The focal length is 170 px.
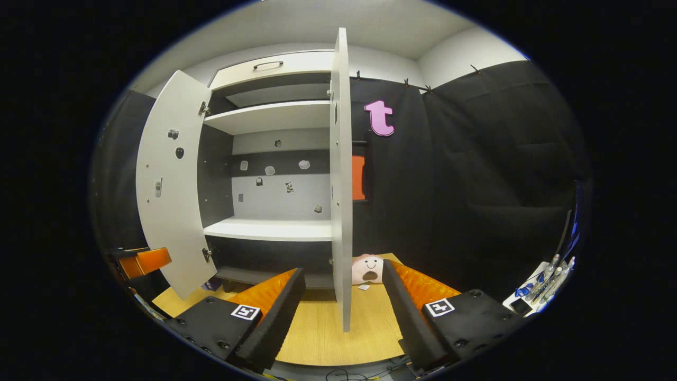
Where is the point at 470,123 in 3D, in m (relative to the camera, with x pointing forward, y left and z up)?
(0.722, -0.823, 0.509)

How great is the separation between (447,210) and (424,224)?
196 millimetres

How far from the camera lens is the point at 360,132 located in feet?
3.239

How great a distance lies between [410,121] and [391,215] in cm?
75.1

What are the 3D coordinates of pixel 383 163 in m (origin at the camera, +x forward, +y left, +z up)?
(1.011, -0.274, 0.222)

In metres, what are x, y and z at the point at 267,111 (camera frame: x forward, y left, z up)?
(0.505, 0.259, 0.341)

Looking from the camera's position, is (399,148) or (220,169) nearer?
(220,169)

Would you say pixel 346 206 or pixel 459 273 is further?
pixel 459 273

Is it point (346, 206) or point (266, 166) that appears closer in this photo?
point (346, 206)

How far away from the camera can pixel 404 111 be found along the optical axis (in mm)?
1004

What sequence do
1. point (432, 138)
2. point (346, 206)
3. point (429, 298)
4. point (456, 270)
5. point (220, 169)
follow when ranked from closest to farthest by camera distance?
point (429, 298) < point (346, 206) < point (220, 169) < point (456, 270) < point (432, 138)

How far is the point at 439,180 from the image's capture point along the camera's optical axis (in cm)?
99.2

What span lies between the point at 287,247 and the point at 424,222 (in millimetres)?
883

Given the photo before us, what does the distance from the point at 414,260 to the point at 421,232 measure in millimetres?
252

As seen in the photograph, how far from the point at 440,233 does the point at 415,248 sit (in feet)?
0.716

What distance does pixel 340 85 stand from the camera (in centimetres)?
21.9

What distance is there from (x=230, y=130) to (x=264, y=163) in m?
0.261

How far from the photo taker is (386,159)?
3.316ft

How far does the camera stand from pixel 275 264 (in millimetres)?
608

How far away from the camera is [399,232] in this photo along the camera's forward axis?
3.411 ft

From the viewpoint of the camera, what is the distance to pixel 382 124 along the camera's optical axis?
0.997 meters

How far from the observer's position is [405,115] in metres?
1.004

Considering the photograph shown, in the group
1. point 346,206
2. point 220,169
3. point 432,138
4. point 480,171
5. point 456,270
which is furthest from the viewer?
point 432,138
